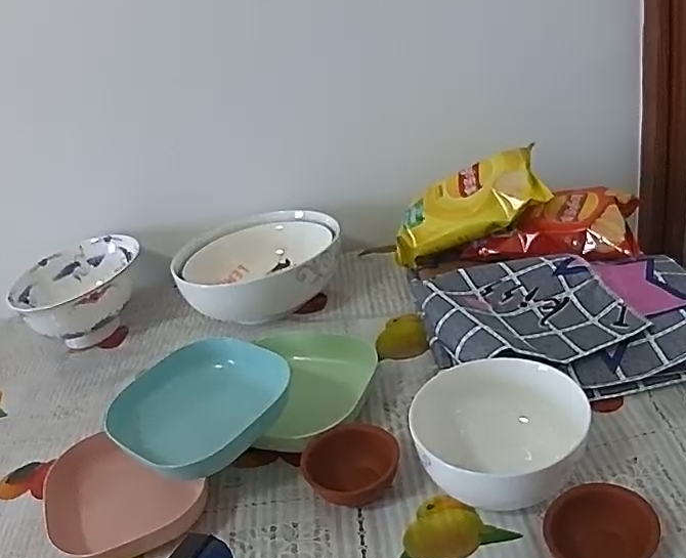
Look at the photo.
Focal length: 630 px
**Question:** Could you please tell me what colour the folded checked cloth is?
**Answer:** The folded checked cloth is mainly grey with white lines.

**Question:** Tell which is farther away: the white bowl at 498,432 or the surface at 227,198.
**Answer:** surface at 227,198

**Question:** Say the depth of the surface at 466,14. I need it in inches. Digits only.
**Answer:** 28.5

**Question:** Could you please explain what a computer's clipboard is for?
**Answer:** A clipboard temporarily holds copied or cut content so that it can be pasted somewhere else.

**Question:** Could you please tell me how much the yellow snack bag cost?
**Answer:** I'm sorry, but the price of the yellow snack bag can't be told from the photo.

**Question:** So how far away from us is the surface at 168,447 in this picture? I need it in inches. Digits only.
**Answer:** 18.5

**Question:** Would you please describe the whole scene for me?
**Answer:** A table with a patterned covering stands against a plain pale wall. On it are several bowls, some pastel-coloured plates and two small brown bowls. Two shiny snack bags and a folded checked cloth are towards the right.

